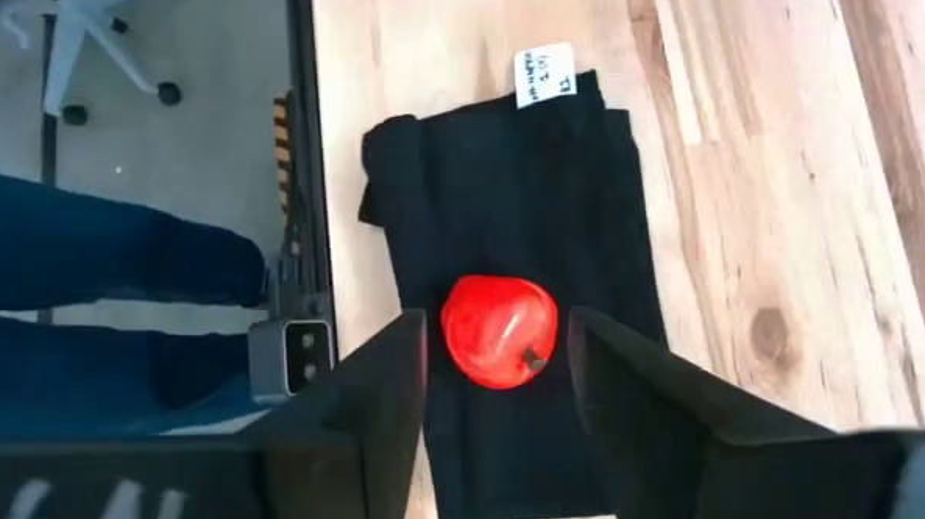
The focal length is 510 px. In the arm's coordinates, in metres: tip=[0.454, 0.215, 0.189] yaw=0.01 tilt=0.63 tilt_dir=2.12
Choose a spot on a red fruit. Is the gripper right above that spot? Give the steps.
Red fruit: at (496, 331)
Where the gripper would land: (592, 332)
Gap right in the image ~ -0.040 m
Gap up in the image ~ 0.000 m
Image right, in the arm's axes = (cos(yaw), sin(yaw)) = (cos(0.01), sin(0.01)) = (1.000, 0.010)
Image up, in the arm's axes = (-sin(yaw), cos(yaw)) = (-0.010, 1.000)
Move = gap right * image right + gap up * image up = -0.040 * (1.000, 0.010) + 0.000 * (-0.010, 1.000) = (-0.040, 0.000) m
Goal = tip + move = (0.454, 0.215) + (-0.040, 0.000) = (0.414, 0.215) m
Length of the move = sqrt((-0.040)**2 + 0.000**2) = 0.040 m
Lined up (within 0.02 m)? 0.040 >= 0.02, so no
